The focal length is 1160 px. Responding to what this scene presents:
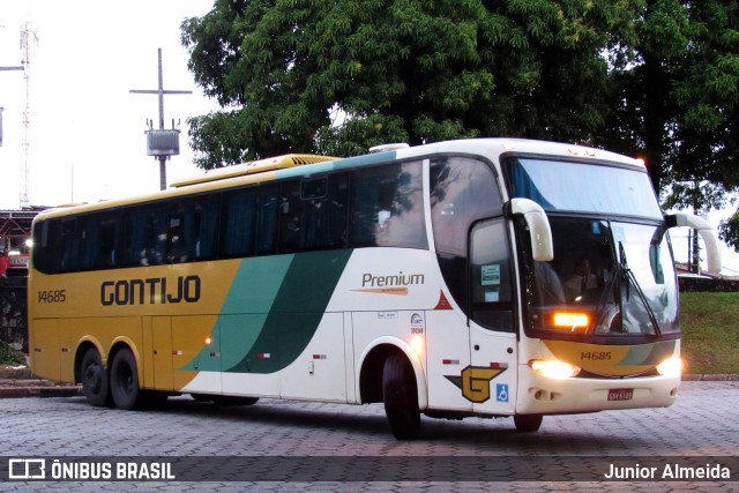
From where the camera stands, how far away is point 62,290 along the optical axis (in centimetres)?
2009

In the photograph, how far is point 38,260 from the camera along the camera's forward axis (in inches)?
829

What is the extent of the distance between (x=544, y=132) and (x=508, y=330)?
16344 millimetres

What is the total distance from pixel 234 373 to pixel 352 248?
325cm

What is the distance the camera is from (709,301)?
28.6 meters

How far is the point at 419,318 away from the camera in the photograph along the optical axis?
1287 cm

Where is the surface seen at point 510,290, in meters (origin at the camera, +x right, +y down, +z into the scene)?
(1.44, 0.45, 11.78)

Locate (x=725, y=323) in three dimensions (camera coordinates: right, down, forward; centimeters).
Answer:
(829, 180, 2689)

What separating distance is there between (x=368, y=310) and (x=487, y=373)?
218cm

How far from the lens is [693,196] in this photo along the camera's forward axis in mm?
33125

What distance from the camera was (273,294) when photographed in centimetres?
1527

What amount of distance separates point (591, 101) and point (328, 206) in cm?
1550

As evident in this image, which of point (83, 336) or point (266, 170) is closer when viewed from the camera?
point (266, 170)

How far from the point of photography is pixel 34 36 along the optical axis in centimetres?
7450

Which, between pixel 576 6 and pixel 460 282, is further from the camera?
pixel 576 6

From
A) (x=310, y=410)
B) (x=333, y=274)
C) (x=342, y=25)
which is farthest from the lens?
(x=342, y=25)

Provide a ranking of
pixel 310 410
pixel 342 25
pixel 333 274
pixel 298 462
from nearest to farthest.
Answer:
pixel 298 462, pixel 333 274, pixel 310 410, pixel 342 25

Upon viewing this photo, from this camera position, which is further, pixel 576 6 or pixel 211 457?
pixel 576 6

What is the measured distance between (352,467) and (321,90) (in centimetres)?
1527

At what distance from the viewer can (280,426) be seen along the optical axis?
15320 mm

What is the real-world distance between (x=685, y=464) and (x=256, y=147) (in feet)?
58.1

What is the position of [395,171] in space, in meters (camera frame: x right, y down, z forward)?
(0.30, -0.87, 13.47)

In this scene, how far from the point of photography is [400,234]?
13.2 meters
